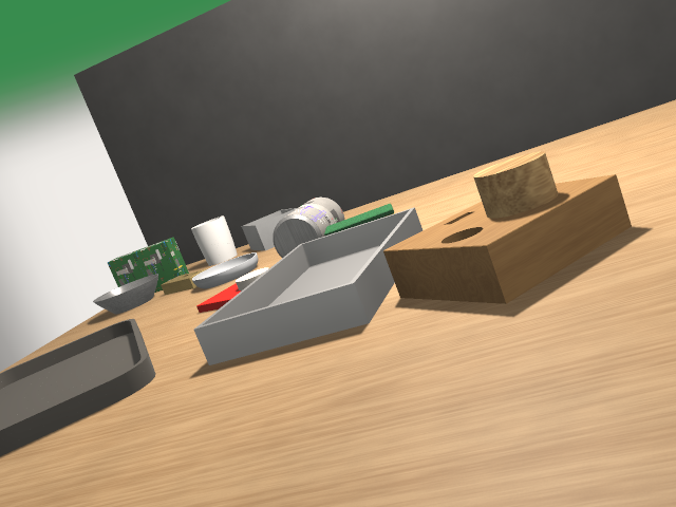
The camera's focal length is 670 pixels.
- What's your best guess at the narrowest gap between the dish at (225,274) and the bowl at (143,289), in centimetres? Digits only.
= 8.6
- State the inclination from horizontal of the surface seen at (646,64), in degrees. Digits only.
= 90
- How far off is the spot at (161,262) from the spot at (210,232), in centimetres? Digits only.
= 10.7
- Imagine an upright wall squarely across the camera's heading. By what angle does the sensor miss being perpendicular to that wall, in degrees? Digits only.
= 80
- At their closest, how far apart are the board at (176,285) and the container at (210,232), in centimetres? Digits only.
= 11.2
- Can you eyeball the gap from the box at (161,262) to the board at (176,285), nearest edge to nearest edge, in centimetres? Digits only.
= 2.7
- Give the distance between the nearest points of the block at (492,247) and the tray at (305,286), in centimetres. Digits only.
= 1.6
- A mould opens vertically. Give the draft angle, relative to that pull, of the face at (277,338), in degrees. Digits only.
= 0
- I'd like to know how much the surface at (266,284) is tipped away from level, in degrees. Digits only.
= 90
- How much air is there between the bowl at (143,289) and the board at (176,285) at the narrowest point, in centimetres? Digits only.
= 1.1
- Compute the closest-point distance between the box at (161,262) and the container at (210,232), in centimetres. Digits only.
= 5.6
